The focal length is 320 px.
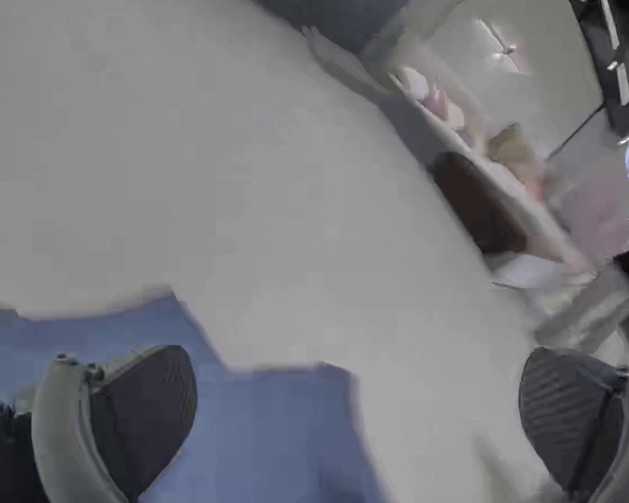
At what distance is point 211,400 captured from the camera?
19.7cm

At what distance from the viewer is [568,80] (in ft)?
10.371

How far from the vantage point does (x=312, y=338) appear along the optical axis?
0.288 meters

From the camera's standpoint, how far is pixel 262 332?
10.29 inches

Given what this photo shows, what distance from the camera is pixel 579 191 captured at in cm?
510.7

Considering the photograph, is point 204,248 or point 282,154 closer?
point 204,248

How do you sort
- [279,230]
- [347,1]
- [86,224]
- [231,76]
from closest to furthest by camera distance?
[86,224], [279,230], [231,76], [347,1]

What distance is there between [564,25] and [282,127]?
4.457 m

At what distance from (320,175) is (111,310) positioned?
14.97 inches

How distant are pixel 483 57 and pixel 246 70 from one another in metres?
3.451

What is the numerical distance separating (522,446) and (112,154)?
2.057 feet

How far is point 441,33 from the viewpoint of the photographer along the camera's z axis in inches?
100.08

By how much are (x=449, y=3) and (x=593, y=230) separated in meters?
5.543

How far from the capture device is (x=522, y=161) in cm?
405.3

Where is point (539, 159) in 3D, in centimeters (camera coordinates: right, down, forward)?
(360.1, -138.5, 419.4)

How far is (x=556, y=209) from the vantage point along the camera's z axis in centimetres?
569.4

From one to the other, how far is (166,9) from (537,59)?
14.076 ft

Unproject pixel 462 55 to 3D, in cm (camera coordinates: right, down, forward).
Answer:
(155.8, -208.7, 277.4)

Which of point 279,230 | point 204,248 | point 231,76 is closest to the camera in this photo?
point 204,248

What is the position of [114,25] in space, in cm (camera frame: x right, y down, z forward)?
(-35.7, -35.4, 39.0)

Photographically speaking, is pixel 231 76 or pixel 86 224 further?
pixel 231 76

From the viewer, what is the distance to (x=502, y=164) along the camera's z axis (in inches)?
156.57

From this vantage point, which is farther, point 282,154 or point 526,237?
point 526,237
